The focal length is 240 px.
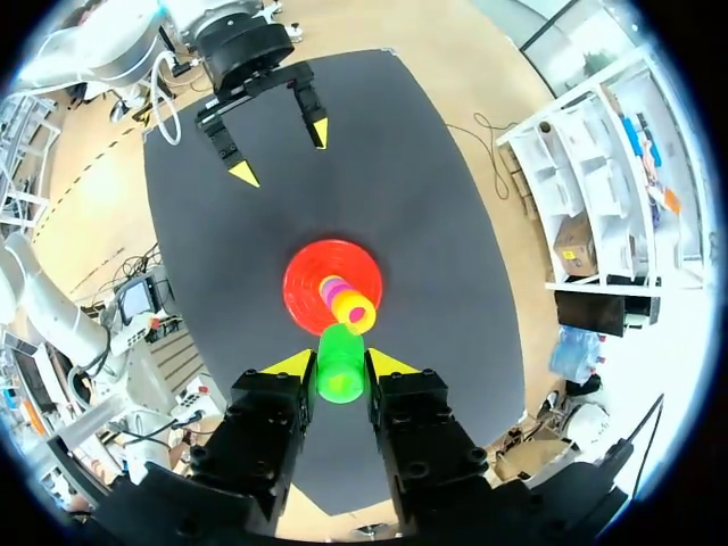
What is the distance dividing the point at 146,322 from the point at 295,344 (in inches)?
14.80

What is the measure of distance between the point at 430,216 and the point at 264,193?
12.29 inches

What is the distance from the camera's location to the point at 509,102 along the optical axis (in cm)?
123.0

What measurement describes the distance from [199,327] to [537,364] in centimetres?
201.9

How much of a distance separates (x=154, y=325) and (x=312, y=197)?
1.592ft

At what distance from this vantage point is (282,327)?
1.335 feet

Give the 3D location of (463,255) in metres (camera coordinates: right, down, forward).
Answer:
(0.228, -0.021, 0.447)

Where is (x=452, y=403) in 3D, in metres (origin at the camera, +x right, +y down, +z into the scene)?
(0.234, 0.315, 0.450)

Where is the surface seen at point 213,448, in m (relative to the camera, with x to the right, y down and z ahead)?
(-0.040, 0.053, 0.046)

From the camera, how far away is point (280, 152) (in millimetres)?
402

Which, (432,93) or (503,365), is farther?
(432,93)

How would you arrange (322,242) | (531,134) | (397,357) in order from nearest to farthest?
(322,242) < (397,357) < (531,134)

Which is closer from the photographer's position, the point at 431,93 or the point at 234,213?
the point at 234,213

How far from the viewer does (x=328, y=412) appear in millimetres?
416

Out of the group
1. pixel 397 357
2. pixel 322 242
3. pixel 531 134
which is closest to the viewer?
pixel 322 242

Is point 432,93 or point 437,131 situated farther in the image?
point 432,93

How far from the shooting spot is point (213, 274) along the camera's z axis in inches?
15.36

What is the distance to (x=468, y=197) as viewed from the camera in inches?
17.61

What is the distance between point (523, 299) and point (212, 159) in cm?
169.4

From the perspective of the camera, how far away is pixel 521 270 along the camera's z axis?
124.2 cm

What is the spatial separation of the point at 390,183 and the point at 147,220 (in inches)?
54.42

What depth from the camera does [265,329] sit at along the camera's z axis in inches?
15.86

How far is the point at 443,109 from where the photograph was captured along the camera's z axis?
1171 millimetres
